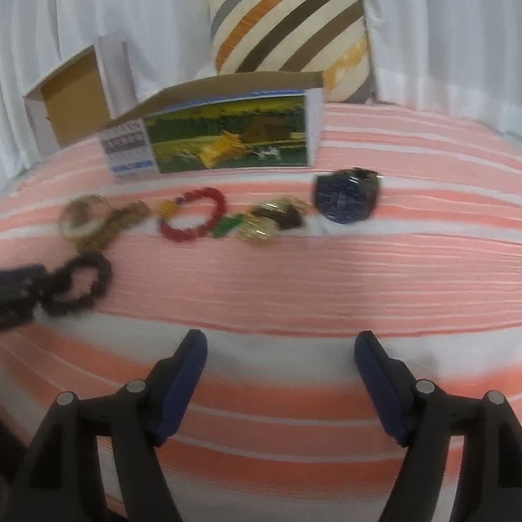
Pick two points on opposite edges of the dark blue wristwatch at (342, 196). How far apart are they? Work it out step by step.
Physical span ≈ 5.2 cm
Endpoints: (312, 201), (380, 192)
Span in pixels = √((380 - 312)² + (201 - 192)²) = 69 px
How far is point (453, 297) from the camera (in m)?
0.135
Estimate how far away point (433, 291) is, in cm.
14.0
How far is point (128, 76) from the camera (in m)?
0.537
